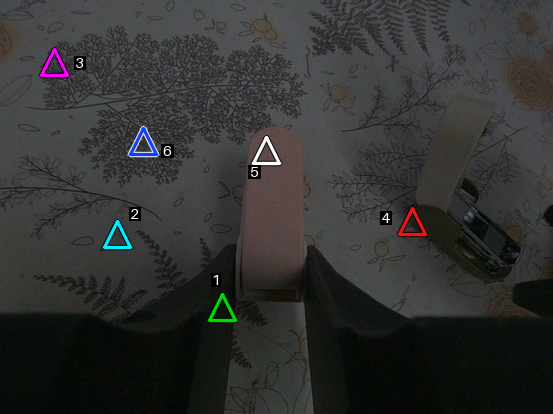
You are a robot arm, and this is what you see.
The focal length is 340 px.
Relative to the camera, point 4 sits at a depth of 18.1 cm.
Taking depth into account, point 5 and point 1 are 6.9 cm apart.
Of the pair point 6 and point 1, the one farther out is point 6.
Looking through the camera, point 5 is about 14.4 cm away.
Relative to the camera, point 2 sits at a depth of 14.9 cm.
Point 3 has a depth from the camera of 16.3 cm.
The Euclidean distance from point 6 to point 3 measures 5.9 cm.
